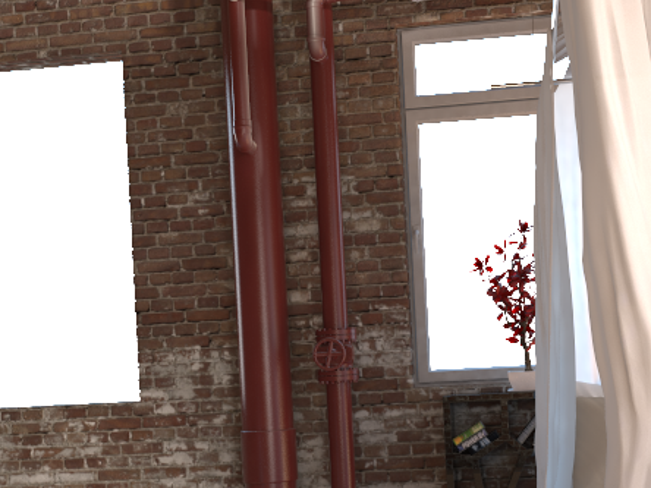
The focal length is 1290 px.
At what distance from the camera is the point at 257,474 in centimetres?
618

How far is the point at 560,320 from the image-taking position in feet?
15.0

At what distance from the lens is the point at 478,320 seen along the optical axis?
6482mm

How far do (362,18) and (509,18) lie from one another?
73 centimetres

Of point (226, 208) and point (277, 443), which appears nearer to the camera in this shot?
point (277, 443)

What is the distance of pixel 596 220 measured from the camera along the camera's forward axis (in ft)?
9.58

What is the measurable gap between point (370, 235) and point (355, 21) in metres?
1.07

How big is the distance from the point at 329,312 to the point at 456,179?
0.96 meters

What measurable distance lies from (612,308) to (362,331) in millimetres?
3620

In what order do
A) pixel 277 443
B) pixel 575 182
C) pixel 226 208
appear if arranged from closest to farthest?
pixel 575 182 → pixel 277 443 → pixel 226 208

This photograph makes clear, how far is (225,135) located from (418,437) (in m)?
1.82

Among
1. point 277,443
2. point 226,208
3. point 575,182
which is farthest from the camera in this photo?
point 226,208

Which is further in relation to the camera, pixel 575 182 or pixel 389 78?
pixel 389 78

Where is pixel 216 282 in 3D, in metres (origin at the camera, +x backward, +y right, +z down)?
(-6.61, -0.56, 0.20)

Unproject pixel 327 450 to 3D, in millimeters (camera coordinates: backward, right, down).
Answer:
(-6451, 15, 1041)

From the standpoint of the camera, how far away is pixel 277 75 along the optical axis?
664 centimetres

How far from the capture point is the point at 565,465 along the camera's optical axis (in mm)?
4568

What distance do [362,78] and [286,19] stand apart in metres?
0.49

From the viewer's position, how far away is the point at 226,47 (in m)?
6.41

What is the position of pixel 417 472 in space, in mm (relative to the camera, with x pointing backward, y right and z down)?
(-6374, 462, 1140)

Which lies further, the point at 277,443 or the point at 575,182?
the point at 277,443

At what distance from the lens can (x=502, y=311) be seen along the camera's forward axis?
6466 mm

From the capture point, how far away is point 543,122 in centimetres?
470
